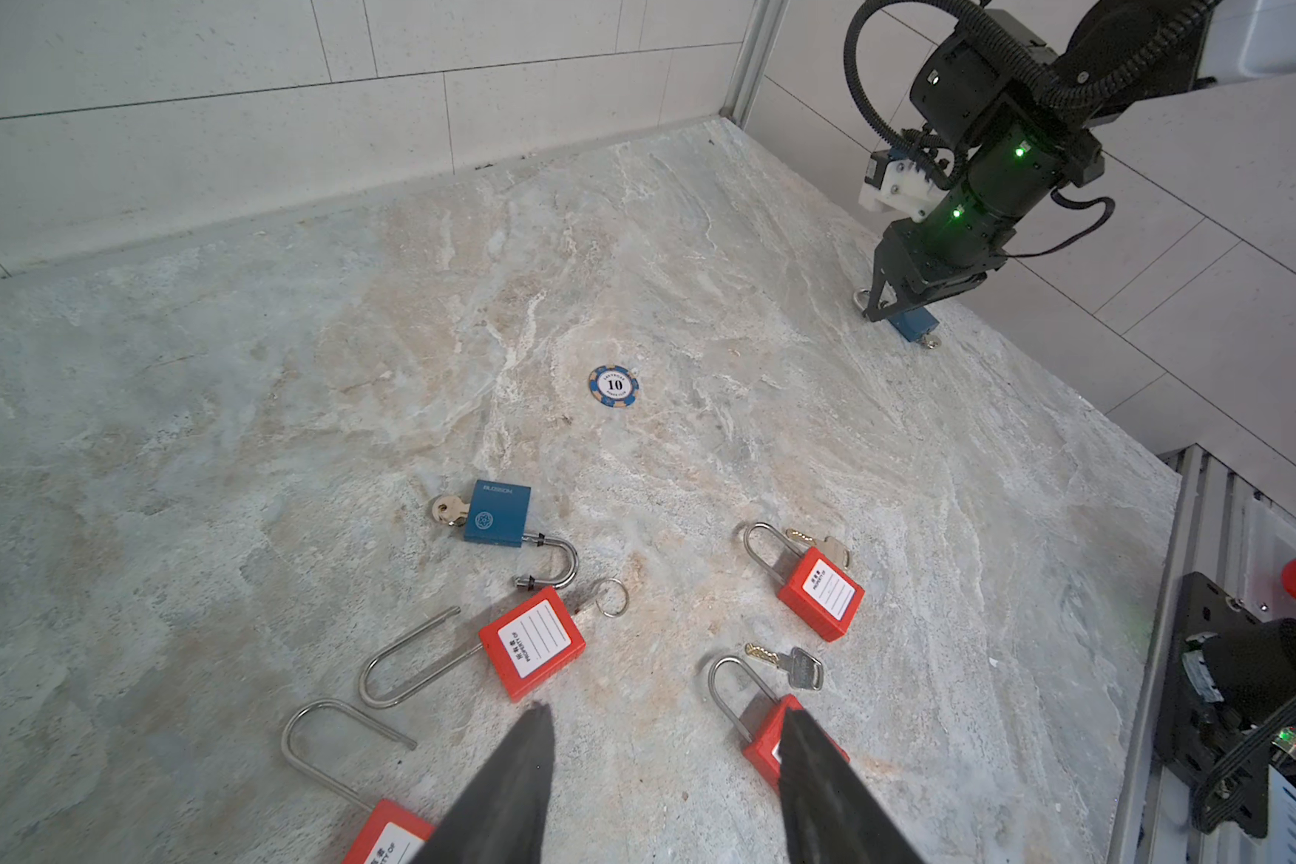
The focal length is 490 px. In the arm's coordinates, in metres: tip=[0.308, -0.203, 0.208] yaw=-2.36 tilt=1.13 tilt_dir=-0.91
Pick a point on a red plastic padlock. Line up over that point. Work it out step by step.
Red plastic padlock: at (530, 642)
Where the gripper would land: (564, 808)
Offset right in the picture ≈ -0.028 m
Offset up in the picture ≈ 0.067 m
Picture right, in the arm's axes = (cos(yaw), sin(yaw)) = (cos(-2.36), sin(-2.36)) = (-0.710, -0.704)
Picture up, in the arm's axes = (-sin(yaw), cos(yaw)) = (0.704, -0.710)
Move = offset right * picture right + offset up * picture up = -0.028 * (-0.710, -0.704) + 0.067 * (0.704, -0.710) = (0.067, -0.028) m
Goal = tip + move = (0.308, -0.203) + (0.067, -0.028) = (0.375, -0.231) m
Distance to move = sqrt(0.067^2 + (-0.028)^2) = 0.073 m
Lined up to begin with (within 0.02 m)? 0.073 >= 0.02, so no
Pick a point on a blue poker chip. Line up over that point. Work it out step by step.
Blue poker chip: at (613, 385)
Where the gripper would land: (564, 808)
Offset right in the picture ≈ 0.009 m
Offset up in the picture ≈ 0.263 m
Picture right, in the arm's axes = (cos(yaw), sin(yaw)) = (cos(-2.36), sin(-2.36)) = (-0.710, -0.704)
Picture up, in the arm's axes = (-sin(yaw), cos(yaw)) = (0.704, -0.710)
Move = offset right * picture right + offset up * picture up = 0.009 * (-0.710, -0.704) + 0.263 * (0.704, -0.710) = (0.179, -0.193) m
Goal = tip + move = (0.308, -0.203) + (0.179, -0.193) = (0.487, -0.396) m
Distance to move = sqrt(0.179^2 + (-0.193)^2) = 0.263 m
Lined up to begin with (within 0.02 m)? 0.263 >= 0.02, so no
